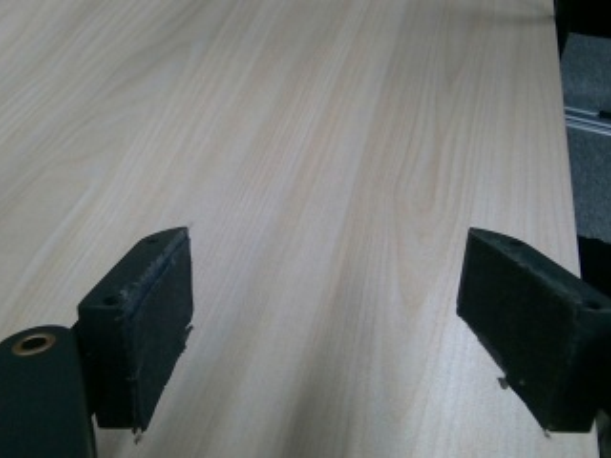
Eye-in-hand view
camera range to point <491, 151>	8.9 inches
distance camera to point <589, 210>	42.8 inches
lens-to-point <226, 41> distance	10.8 inches
distance from point <491, 151> to point <226, 41>	7.1 inches
point <436, 321> distance from viewpoint	6.6 inches
point <125, 136> z-depth	8.6 inches
line length point <20, 310> to point <125, 136>	4.0 inches
point <476, 437> depth value	5.7 inches
